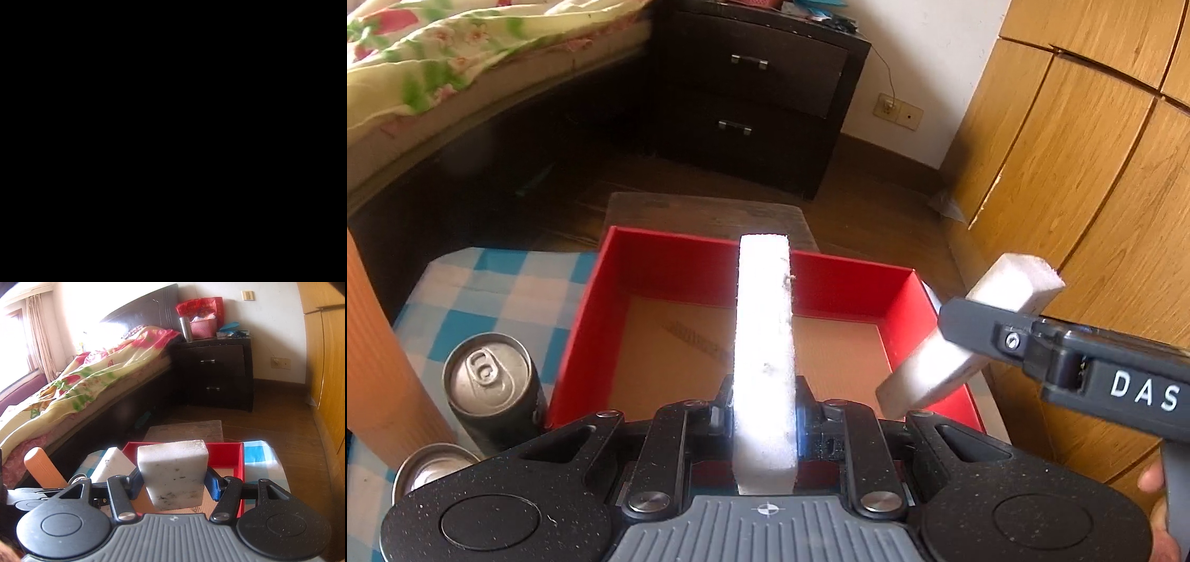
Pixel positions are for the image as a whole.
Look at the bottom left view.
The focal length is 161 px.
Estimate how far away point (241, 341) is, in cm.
73.7
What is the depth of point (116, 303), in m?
1.306
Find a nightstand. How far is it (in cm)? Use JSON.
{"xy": [215, 368], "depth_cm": 91.6}
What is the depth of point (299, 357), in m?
0.841
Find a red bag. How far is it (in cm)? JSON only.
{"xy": [200, 306], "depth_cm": 95.3}
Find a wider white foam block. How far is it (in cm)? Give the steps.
Location: (174, 473)
Endpoints: (143, 479), (205, 472)
Apparent span = sqrt((205 - 143)^2 + (479 - 472)^2) = 62 px
True span: about 4.9 cm
Depth = focal length * true span / apparent span = 161 * 4.9 / 62 = 12.7 cm
